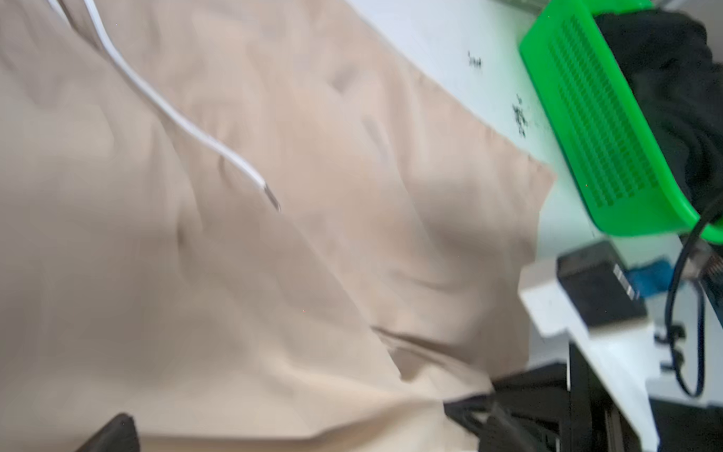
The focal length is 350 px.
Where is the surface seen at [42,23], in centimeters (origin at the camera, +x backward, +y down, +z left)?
(-22.4, -13.7, 23.1)

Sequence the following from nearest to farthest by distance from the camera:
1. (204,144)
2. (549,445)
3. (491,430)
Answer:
(491,430) → (549,445) → (204,144)

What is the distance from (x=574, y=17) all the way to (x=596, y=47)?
0.05 m

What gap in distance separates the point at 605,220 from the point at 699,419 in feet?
1.05

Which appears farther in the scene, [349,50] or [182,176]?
[349,50]

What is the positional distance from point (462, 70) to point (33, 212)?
1.555 ft

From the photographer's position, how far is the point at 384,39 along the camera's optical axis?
424 millimetres

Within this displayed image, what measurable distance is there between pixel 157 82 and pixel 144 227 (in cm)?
11.4

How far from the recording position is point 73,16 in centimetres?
23.8

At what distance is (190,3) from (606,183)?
49.6 cm

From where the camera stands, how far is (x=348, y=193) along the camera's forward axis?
1.035ft

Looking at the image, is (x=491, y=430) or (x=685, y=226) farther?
(x=685, y=226)

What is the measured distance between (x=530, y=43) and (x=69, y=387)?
644 mm

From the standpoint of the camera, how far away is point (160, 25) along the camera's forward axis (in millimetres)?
275

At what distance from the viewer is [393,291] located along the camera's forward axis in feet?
0.98

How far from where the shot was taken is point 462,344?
32.0 cm

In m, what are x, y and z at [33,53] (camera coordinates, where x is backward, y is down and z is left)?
(-0.214, -0.112, 0.228)

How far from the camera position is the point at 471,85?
19.01 inches

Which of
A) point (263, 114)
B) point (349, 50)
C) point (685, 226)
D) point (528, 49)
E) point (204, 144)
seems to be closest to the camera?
point (204, 144)

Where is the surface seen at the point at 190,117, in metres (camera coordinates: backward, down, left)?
(-0.261, -0.080, 0.135)

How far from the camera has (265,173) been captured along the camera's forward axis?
0.28 metres

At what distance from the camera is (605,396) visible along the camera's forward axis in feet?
0.75

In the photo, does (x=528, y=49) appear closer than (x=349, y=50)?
No
